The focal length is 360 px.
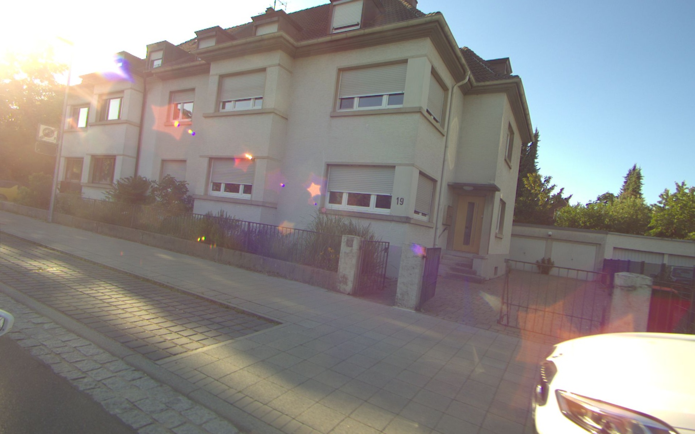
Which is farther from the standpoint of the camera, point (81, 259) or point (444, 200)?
point (444, 200)

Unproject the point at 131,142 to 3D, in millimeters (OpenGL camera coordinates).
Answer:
(-10259, 3830, -16867)

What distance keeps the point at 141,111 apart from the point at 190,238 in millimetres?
8500

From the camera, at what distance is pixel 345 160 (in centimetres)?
1118

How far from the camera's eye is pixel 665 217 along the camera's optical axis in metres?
28.3

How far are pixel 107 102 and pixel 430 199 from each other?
16755 millimetres

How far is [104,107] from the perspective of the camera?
730 inches

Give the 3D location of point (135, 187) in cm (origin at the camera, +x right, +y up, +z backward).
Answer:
(-992, 175, -1659)

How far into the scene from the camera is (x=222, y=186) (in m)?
13.2

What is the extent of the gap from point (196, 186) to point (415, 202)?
27.9 ft

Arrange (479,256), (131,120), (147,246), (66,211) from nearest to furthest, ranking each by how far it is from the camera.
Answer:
(147,246) < (479,256) < (66,211) < (131,120)

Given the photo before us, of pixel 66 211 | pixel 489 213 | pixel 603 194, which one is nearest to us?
pixel 489 213

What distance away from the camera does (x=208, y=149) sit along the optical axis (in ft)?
44.2

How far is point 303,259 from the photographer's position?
30.7 feet

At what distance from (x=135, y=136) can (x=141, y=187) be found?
2500mm

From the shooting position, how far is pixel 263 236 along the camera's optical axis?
427 inches

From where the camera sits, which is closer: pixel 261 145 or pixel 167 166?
pixel 261 145

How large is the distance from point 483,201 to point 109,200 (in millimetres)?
15389

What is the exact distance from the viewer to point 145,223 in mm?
12700

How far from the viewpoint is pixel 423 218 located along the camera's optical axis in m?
11.8

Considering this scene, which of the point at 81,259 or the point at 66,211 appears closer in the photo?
the point at 81,259

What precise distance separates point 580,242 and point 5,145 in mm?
36020

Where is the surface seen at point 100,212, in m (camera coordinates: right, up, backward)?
(-9.04, 0.51, -12.98)
